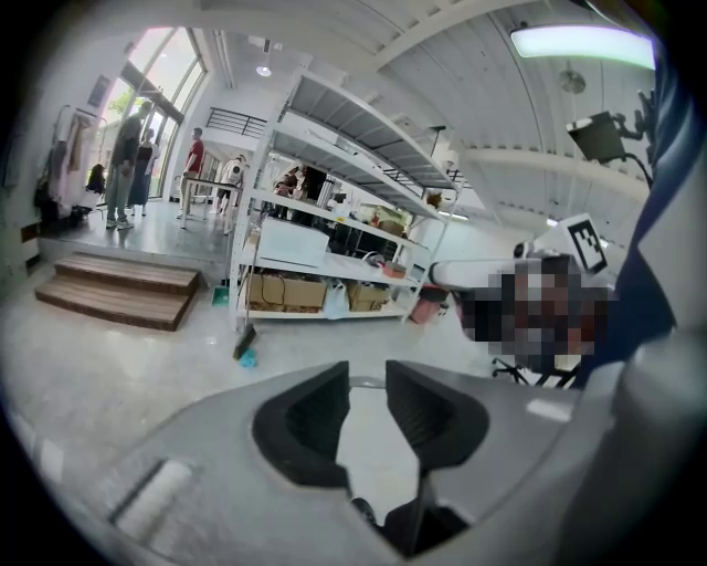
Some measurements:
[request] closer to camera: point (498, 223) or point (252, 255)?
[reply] Point (252, 255)
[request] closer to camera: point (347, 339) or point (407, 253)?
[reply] Point (347, 339)
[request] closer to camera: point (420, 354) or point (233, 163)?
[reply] Point (420, 354)
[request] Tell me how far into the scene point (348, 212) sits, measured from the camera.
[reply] 1.12 metres
